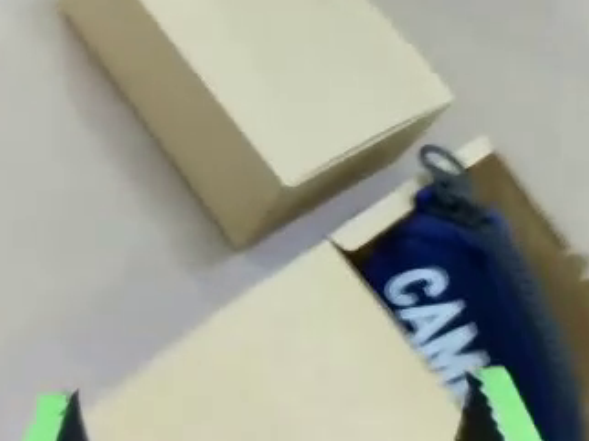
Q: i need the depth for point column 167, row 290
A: 41.0 cm
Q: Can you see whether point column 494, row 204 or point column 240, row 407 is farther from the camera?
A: Point column 494, row 204
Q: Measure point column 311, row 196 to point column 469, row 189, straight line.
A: 10.4 cm
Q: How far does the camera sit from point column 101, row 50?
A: 45.5 cm
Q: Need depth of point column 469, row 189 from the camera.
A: 42.0 cm
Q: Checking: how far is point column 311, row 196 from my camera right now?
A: 44.0 cm
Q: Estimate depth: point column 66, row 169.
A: 42.0 cm
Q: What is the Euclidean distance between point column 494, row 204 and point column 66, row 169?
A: 32.0 cm
